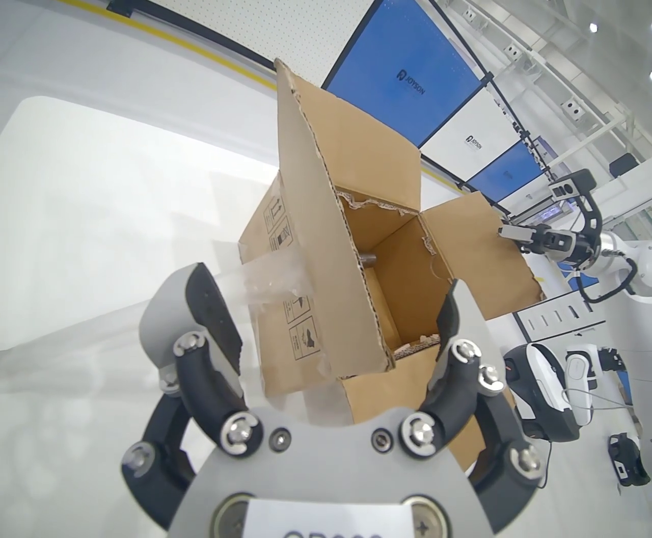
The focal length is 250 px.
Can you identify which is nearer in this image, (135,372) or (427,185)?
(135,372)

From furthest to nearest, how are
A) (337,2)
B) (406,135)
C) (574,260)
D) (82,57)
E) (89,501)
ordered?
(406,135)
(337,2)
(82,57)
(574,260)
(89,501)

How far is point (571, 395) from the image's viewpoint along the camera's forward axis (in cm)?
162.4

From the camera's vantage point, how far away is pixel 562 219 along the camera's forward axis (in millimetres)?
4899

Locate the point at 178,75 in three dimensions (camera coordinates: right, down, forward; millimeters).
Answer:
(-944, -1175, 1392)

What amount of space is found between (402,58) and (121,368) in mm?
2801

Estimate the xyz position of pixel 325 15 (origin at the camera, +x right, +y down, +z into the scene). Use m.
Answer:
(-0.063, -1.856, 1.670)

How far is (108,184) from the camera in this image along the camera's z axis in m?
0.316

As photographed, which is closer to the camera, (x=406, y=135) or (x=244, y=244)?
(x=244, y=244)

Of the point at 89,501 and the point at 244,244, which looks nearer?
the point at 89,501

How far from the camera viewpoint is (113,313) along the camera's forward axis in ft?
0.855

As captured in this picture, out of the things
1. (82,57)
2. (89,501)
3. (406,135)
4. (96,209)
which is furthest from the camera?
(406,135)

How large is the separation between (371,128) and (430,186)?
312.3 cm

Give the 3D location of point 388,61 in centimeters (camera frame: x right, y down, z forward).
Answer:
(48.2, -182.6, 206.3)

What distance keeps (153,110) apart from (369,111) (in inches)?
78.21

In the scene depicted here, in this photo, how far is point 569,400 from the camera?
1635 millimetres

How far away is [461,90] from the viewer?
95.76 inches

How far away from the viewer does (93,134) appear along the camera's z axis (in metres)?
0.331

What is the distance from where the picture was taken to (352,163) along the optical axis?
346 millimetres

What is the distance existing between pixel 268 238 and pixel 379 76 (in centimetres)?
257.2

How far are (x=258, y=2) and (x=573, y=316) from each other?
3.784 metres

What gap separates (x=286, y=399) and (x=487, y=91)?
3.447m

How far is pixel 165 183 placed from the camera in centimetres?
36.7
